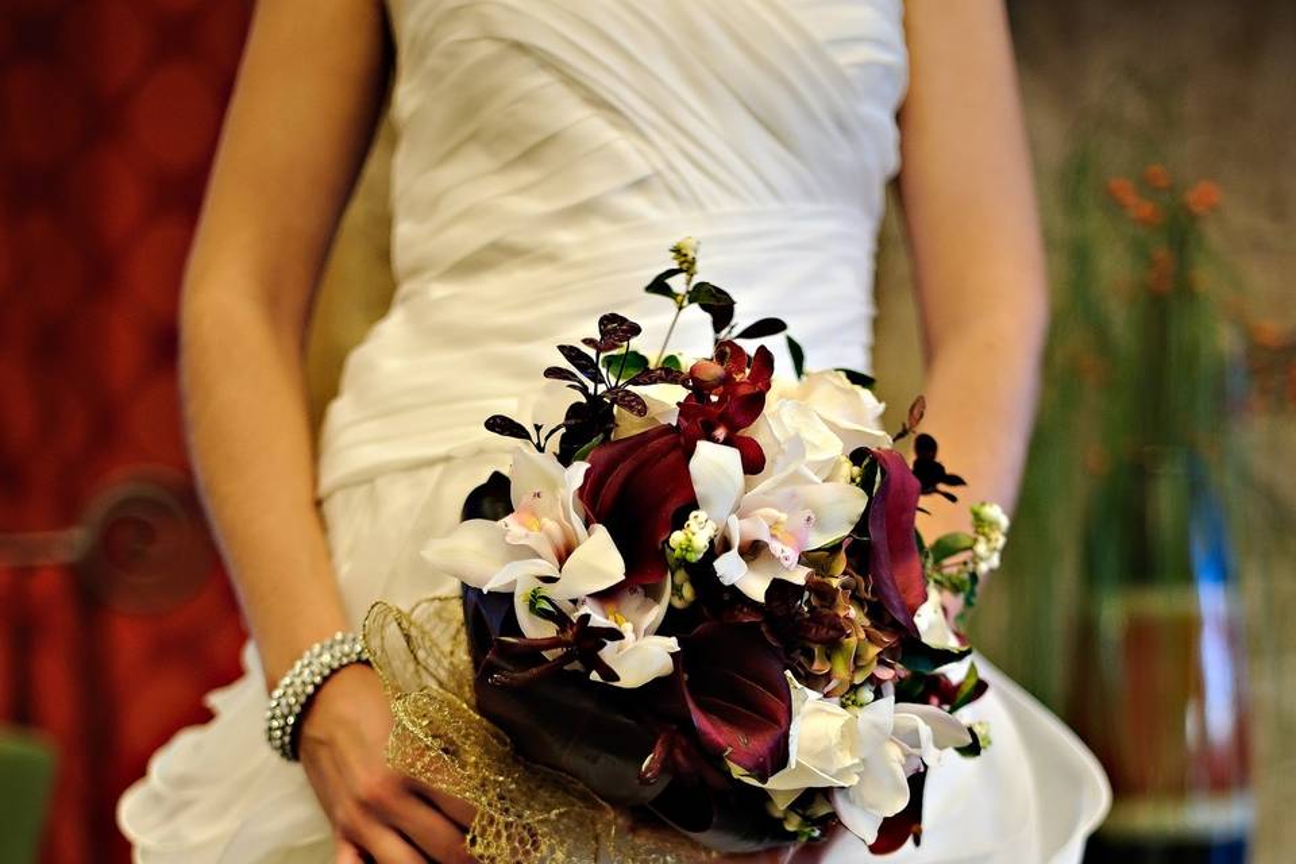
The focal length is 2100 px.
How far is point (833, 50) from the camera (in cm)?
108.2
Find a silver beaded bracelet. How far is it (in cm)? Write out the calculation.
Position in the image: (307, 687)
Edge pixels: (267, 740), (347, 633)
Size in the image = sqrt((347 - 267)**2 + (740 - 633)**2) = 134 px
Physical size ~ 6.0 cm
Distance from the camera = focal length * physical size / size in the image = 2100 * 6.0 / 134 = 94.0 cm
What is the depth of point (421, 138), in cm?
111.8
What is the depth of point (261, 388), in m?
1.055
